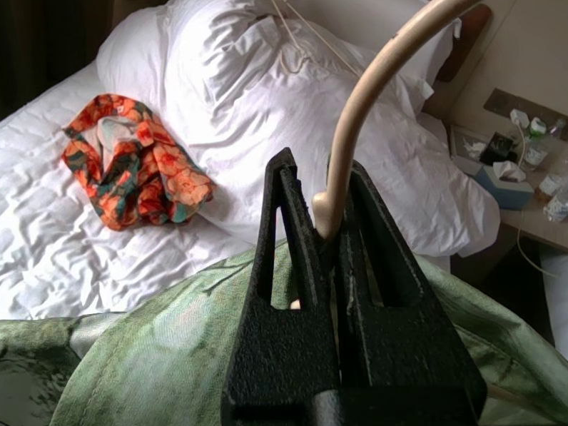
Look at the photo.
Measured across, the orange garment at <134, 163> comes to 23.5 centimeters.
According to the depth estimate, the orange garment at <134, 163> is 99.1 centimeters from the camera.
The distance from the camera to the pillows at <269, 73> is 104.4 centimeters.
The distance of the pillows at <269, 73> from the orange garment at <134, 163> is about 36.0 centimeters.
